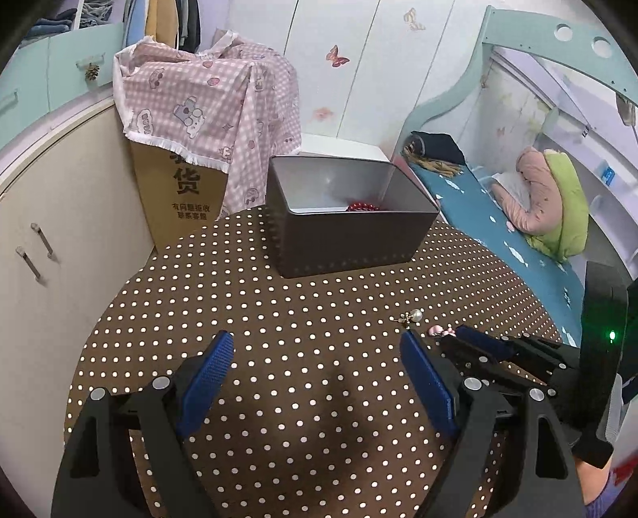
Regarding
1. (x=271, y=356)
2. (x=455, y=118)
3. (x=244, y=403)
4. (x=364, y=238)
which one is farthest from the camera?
(x=455, y=118)

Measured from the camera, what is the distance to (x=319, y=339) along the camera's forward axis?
0.178 metres

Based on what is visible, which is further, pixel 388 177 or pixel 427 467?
pixel 388 177

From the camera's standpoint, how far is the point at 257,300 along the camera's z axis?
0.191 metres

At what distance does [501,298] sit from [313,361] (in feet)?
0.820

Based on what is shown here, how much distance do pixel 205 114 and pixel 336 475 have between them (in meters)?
0.741

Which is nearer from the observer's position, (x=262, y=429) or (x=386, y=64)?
(x=262, y=429)

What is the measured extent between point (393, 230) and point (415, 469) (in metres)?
0.192

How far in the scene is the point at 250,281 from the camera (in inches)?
7.94

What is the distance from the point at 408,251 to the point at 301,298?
11.7 centimetres

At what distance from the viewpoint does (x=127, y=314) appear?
15.2 centimetres

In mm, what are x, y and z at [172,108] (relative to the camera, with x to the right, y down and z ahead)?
(-416, -434, 522)

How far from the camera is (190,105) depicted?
523 mm

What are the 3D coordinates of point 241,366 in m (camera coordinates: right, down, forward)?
(-0.053, 0.073, 0.152)

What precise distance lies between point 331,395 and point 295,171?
0.202 metres

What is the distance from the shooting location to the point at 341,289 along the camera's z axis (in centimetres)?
21.6

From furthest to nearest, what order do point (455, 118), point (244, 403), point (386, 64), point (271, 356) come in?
point (455, 118), point (386, 64), point (271, 356), point (244, 403)

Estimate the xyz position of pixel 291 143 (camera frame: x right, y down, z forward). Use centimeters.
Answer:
(-13.1, -54.9, 109.4)

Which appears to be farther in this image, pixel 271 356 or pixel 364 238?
pixel 364 238

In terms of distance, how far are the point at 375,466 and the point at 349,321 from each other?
11.5 cm

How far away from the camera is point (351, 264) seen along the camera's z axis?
22.5cm

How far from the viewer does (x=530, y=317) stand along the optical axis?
0.237 m

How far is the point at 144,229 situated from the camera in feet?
2.776
